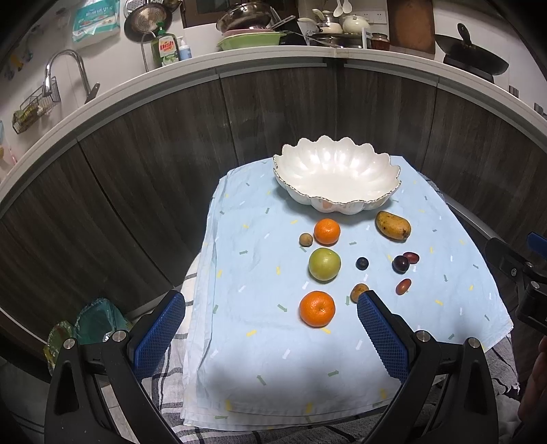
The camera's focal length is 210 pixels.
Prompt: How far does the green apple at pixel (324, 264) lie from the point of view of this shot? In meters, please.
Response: Somewhere near 0.280 meters.

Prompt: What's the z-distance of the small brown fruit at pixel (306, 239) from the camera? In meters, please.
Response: Maybe 0.345 meters.

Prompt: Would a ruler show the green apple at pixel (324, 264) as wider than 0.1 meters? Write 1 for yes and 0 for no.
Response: 0

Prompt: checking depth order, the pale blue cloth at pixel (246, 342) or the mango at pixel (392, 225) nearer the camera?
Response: the pale blue cloth

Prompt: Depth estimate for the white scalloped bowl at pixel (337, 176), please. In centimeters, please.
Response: Somewhere near 48.2 centimeters.

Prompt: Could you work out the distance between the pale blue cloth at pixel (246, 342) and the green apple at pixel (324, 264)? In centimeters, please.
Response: Estimated: 14.9 centimeters.

